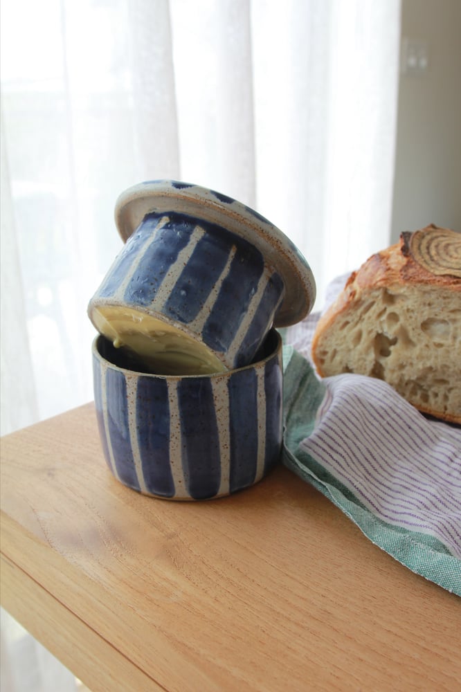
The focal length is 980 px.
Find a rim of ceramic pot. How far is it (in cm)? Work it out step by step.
Position in the image: (232, 223)
Opposite edges: (137, 184), (314, 284)
Size in pixels = √((314 - 137)² + (284 - 184)²) = 203 px
Physical size ≈ 10.6 cm
Depth = focal length × physical size / size in pixels = 980 × 10.6 / 203 = 51.2 cm
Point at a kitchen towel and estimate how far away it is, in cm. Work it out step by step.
Position in the image: (376, 461)
Opposite edges: (284, 332), (459, 594)
Size in pixels = √((459 - 284)² + (594 - 332)²) = 315 px
Physical size ≈ 18.1 cm
Depth = focal length × physical size / size in pixels = 980 × 18.1 / 315 = 56.3 cm
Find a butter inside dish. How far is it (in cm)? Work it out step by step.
Position in the image: (155, 342)
Opposite edges: (93, 313), (224, 371)
Size in pixels = √((224 - 93)² + (371 - 313)²) = 143 px
Physical size ≈ 7.5 cm
Depth = focal length × physical size / size in pixels = 980 × 7.5 / 143 = 51.4 cm
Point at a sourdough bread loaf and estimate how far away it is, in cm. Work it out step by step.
Position in the image: (402, 322)
Opposite edges: (392, 385), (416, 232)
Size in pixels = √((416 - 392)² + (385 - 232)²) = 155 px
Physical size ≈ 10.4 cm
Depth = focal length × physical size / size in pixels = 980 × 10.4 / 155 = 65.8 cm
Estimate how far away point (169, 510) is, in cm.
53.5
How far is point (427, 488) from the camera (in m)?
0.547
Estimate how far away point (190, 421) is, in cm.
50.7
